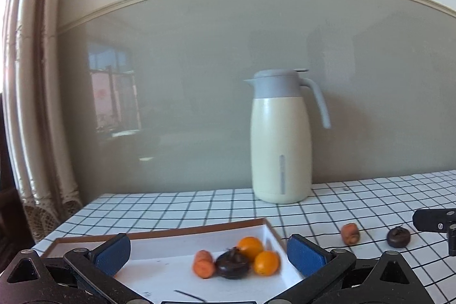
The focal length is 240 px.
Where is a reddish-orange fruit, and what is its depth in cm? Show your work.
Location: (203, 264)
Opposite edges: (193, 261), (215, 268)
Span in the image = √((215 − 193)² + (268 − 261)²) = 23 px
Actual span ≈ 2.9 cm
Distance = focal length × actual span / span in the image = 240 × 2.9 / 23 = 30.3 cm
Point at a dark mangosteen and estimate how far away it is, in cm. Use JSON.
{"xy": [233, 264], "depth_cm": 28.0}
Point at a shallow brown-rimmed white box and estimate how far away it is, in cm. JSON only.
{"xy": [158, 234], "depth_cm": 33.5}
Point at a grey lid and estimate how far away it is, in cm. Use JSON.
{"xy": [276, 73], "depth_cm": 42.2}
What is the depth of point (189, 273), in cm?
30.4
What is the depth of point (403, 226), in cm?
31.7
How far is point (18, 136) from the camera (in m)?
0.517
